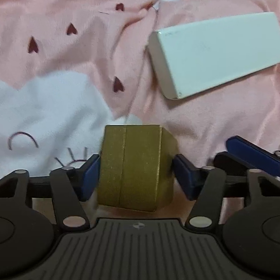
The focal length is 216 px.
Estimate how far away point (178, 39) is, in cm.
16.9
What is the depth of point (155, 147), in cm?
13.0
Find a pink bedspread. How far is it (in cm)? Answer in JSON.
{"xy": [36, 10], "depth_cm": 18.8}
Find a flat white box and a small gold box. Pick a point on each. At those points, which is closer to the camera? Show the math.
Flat white box: at (218, 57), depth ≈ 17.4 cm
Small gold box: at (134, 169), depth ≈ 12.9 cm
Depths: 12.9 < 17.4
Closer: small gold box
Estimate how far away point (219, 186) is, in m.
0.081
